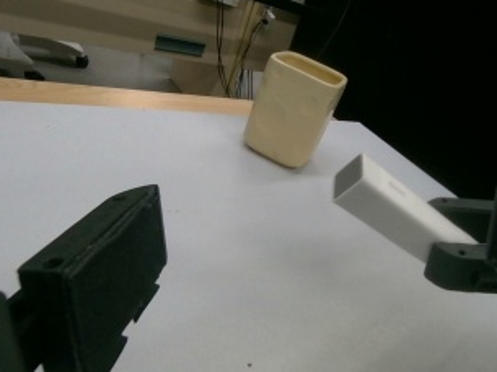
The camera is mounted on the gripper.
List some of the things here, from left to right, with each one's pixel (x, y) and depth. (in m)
1. cream ceramic cup: [297, 97]; 0.370 m
2. white rectangular box: [364, 188]; 0.144 m

